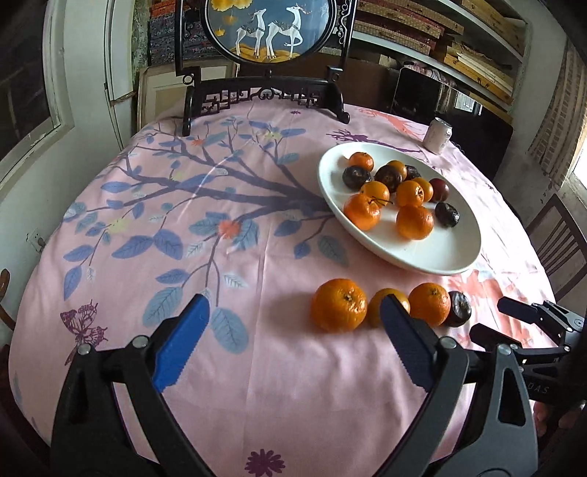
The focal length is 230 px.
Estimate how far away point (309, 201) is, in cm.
27.6
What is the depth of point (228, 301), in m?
0.180
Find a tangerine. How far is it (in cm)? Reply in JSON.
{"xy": [339, 303], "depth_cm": 15.9}
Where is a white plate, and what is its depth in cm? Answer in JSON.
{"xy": [449, 250], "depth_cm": 24.6}
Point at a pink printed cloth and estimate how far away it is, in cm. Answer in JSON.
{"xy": [221, 212], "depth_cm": 24.8}
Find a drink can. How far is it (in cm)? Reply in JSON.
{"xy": [439, 133], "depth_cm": 44.1}
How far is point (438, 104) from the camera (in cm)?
91.5
